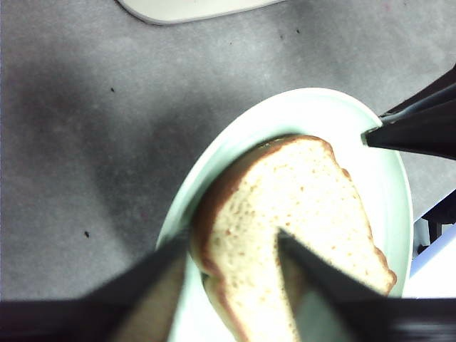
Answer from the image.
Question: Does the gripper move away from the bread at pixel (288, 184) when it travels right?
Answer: nope

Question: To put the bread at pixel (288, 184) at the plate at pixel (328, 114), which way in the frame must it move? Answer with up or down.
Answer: up

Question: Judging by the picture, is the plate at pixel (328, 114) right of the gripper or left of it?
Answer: right

